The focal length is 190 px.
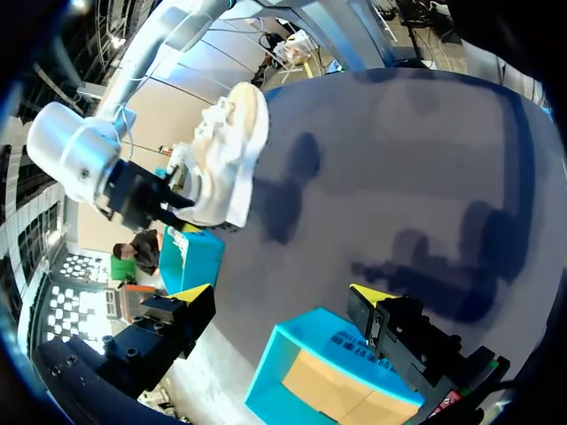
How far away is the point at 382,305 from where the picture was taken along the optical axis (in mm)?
67

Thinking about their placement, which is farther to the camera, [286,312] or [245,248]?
[245,248]

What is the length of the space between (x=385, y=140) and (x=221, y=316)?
74.2cm

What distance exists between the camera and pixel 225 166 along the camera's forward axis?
275mm

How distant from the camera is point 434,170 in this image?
25.8 centimetres

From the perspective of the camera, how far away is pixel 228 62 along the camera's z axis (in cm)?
179.8

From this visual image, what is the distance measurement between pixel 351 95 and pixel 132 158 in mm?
2386

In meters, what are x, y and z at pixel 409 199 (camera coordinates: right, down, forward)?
(0.239, -0.032, 0.289)

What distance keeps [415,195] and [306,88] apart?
478 mm

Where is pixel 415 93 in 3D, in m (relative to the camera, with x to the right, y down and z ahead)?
(0.313, -0.291, 0.281)

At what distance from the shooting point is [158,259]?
1.790m

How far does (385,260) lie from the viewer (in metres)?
0.303

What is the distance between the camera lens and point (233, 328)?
1.801 ft

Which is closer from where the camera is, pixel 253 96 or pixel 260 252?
pixel 253 96

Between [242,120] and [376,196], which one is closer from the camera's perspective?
[242,120]

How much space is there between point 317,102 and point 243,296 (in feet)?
2.072

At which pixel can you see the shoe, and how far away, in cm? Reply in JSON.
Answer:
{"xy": [227, 155], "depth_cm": 27.3}

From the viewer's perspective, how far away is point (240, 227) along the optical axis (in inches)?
12.70

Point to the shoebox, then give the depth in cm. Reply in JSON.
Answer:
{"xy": [328, 371], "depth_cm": 30.9}
